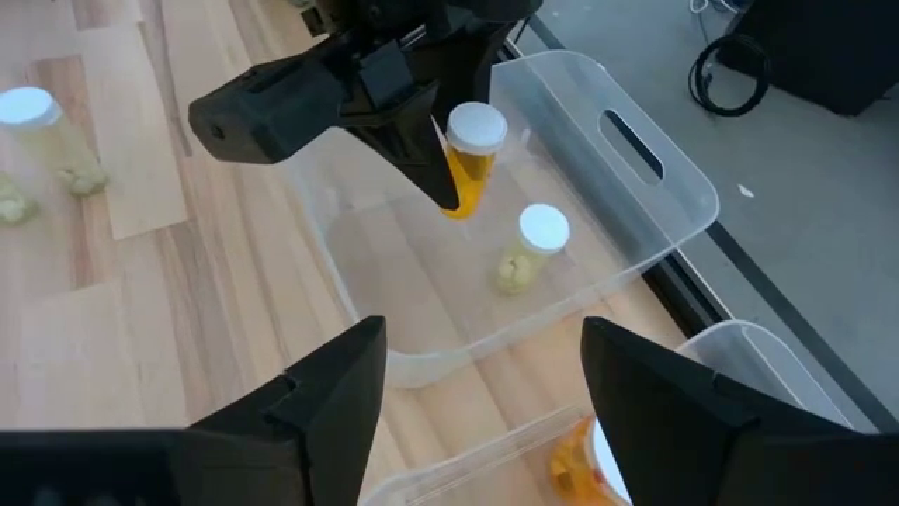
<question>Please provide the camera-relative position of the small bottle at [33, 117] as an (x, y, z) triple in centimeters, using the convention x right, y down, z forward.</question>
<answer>(-20.9, -7.0, 22.8)</answer>
